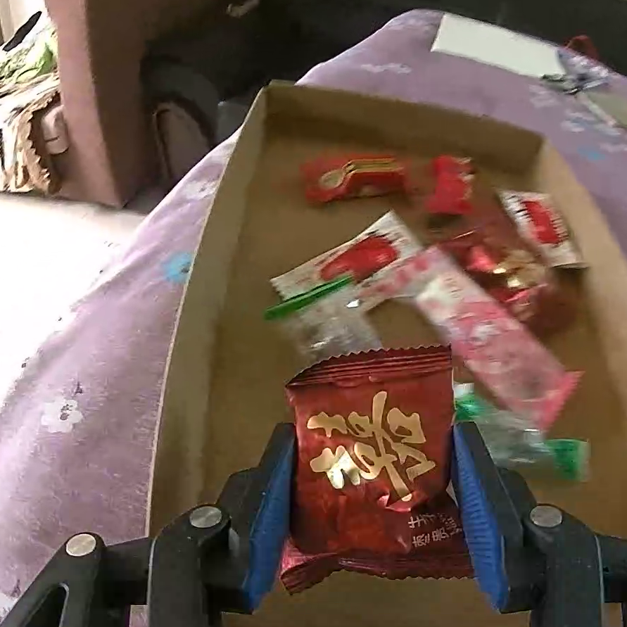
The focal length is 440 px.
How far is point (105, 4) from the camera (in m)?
0.703
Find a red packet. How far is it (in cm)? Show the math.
Pixel: (331, 179)
Edges: (304, 182), (405, 169)
Size in pixels = sqrt((405 - 304)^2 + (182 - 169)^2) = 102 px
Actual size: about 5.7 cm
Distance from the camera = focal length * actual size / size in pixels = 440 * 5.7 / 102 = 24.6 cm
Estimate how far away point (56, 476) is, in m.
0.124
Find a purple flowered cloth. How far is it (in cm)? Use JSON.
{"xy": [65, 458], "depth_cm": 12.9}
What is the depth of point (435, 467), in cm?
10.3
